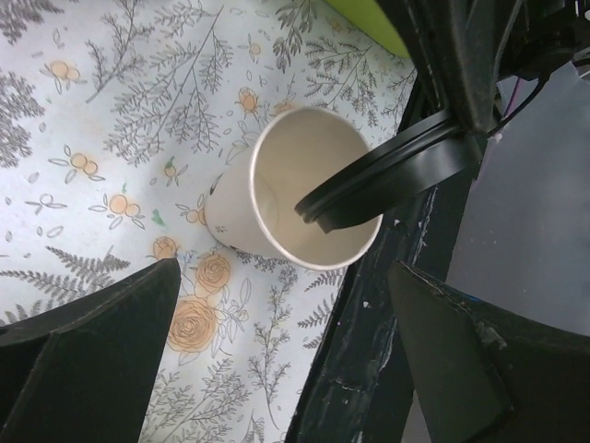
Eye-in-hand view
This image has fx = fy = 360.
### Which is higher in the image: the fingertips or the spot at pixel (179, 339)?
The fingertips

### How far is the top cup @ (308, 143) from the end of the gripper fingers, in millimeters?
Around 97 mm

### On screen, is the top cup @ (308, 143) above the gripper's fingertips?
Yes

